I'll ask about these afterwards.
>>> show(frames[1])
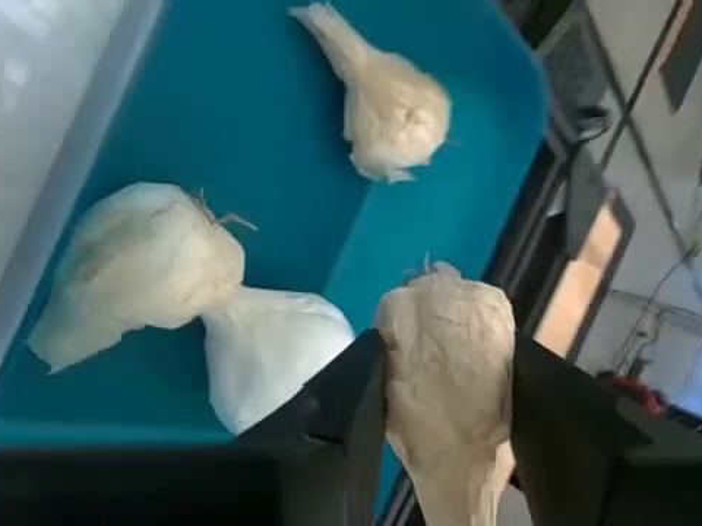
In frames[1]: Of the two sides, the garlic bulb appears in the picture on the left.
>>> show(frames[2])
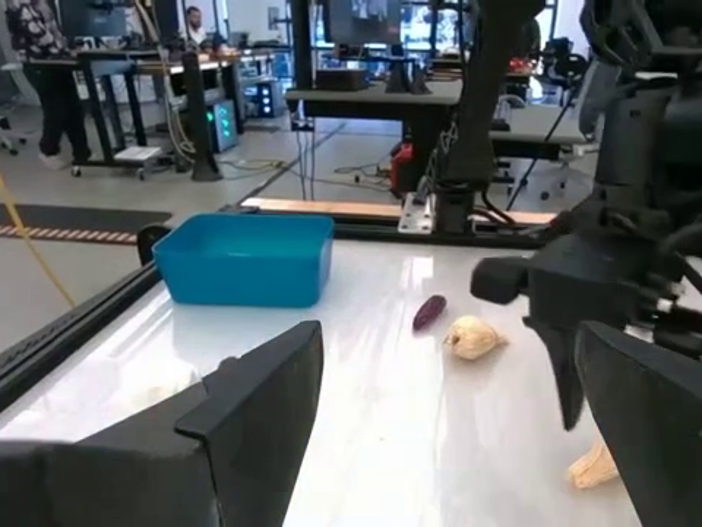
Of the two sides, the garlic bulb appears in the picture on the right.
